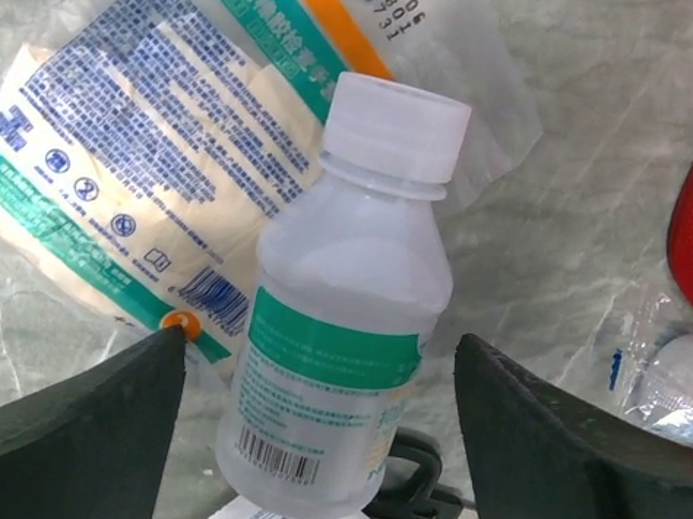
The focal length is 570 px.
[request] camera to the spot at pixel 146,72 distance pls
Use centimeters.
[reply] Roughly 13.1 centimeters.
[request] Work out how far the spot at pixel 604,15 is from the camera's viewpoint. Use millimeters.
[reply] Estimated at 145 millimeters.
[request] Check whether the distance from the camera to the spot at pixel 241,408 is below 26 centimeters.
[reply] yes
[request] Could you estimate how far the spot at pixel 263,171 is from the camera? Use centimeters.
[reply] 14.1 centimeters or so.
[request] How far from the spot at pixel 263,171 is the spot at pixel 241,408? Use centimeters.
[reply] I'd say 5.7 centimeters.
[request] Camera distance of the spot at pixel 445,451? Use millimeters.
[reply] Somewhere near 192 millimeters.
